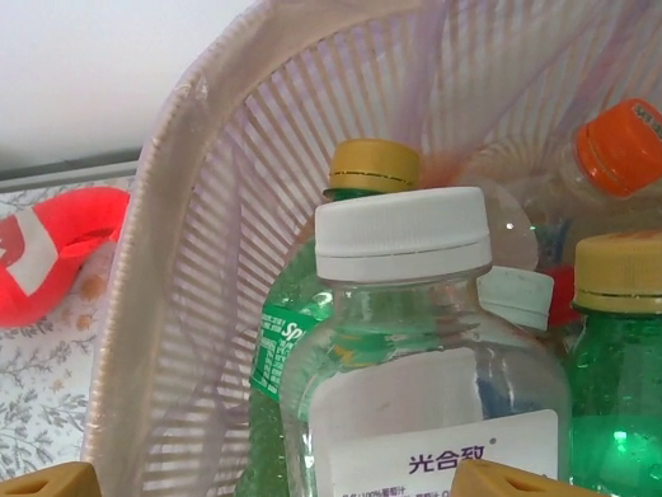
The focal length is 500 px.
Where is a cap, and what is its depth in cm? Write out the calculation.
Position in the image: (428, 234)
Edge pixels: (315, 247), (487, 226)
Apparent span = √((487 − 315)² + (247 − 226)²) = 173 px
Real span ≈ 4.6 cm
Depth = focal length × real span ÷ apparent span = 500 × 4.6 ÷ 173 = 13.3 cm
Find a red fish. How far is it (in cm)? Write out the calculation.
Position in the image: (15, 270)
Edge pixels: (4, 219), (70, 285)
Apparent span = √((70 − 4)² + (285 − 219)²) = 93 px
Real span ≈ 8.9 cm
Depth = focal length × real span ÷ apparent span = 500 × 8.9 ÷ 93 = 47.8 cm
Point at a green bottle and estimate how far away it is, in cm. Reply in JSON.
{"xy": [366, 165], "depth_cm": 15.3}
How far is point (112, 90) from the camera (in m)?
0.505
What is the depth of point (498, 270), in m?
0.197
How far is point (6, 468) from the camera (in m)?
0.517
